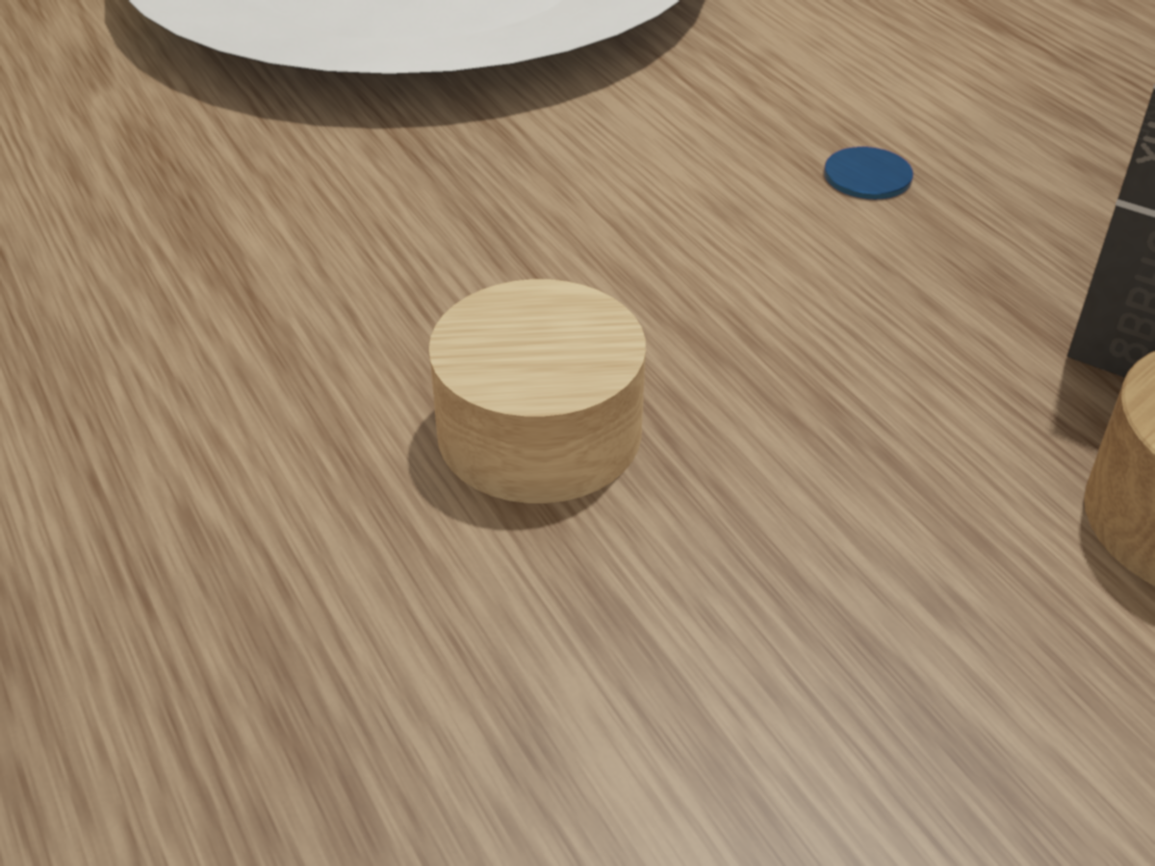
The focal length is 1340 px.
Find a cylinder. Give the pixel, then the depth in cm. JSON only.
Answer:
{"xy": [538, 390], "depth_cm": 23.1}

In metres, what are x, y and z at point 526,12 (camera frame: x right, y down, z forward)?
(-0.014, -0.118, 0.375)

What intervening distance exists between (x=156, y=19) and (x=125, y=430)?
0.145 m

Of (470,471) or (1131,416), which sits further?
(470,471)

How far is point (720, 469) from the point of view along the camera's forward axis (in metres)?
0.247

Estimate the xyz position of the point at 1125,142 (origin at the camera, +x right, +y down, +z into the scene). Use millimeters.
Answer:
(136, -72, 332)

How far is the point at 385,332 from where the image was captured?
276mm

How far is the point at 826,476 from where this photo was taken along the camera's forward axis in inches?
9.67

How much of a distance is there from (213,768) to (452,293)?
12.1 cm

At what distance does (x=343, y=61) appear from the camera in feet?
1.096

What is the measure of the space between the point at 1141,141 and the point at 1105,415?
53 millimetres

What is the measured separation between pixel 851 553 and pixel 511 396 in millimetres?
65

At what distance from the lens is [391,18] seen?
1.221ft

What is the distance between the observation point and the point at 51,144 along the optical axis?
330 mm

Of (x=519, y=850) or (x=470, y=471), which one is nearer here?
(x=519, y=850)

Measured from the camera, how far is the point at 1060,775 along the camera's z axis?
199 mm

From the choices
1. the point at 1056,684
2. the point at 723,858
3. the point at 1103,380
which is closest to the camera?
the point at 723,858

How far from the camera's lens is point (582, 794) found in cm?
19.7
